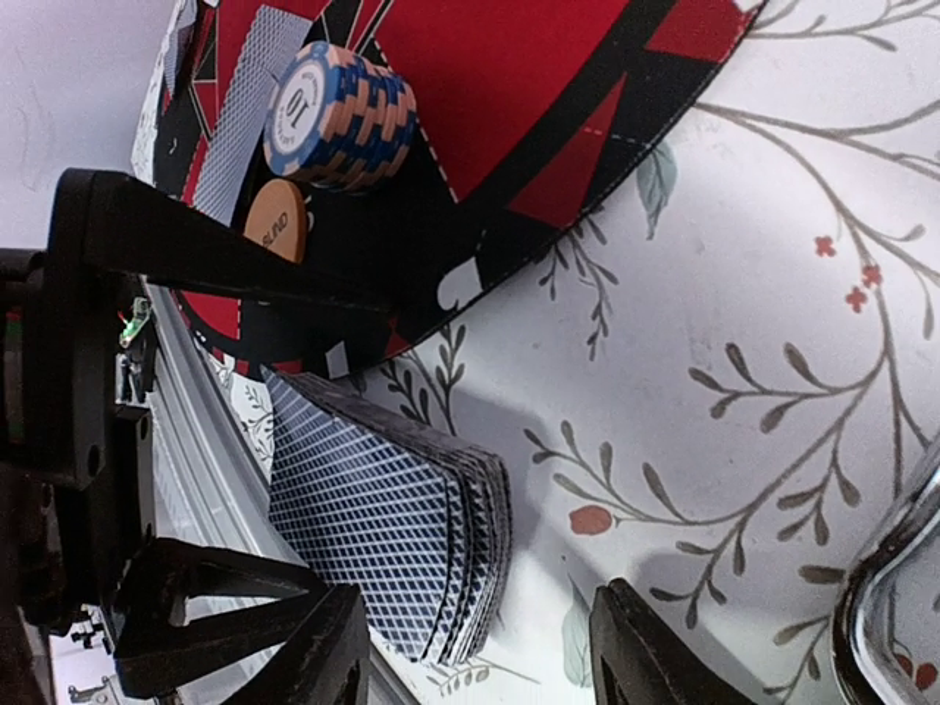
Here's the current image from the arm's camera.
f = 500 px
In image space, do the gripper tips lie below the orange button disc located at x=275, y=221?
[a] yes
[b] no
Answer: [a] yes
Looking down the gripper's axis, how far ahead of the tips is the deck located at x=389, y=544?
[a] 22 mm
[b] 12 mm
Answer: [a] 22 mm
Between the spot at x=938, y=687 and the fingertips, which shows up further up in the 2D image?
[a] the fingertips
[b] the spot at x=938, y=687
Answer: [a] the fingertips
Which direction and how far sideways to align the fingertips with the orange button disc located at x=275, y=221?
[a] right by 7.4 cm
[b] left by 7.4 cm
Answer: [b] left by 7.4 cm
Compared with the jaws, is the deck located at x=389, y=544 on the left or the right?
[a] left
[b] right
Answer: [a] left
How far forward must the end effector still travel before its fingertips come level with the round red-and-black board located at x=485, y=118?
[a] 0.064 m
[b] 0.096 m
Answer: [a] 0.064 m
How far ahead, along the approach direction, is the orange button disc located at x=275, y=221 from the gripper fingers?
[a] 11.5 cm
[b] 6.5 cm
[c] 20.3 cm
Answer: [a] 11.5 cm
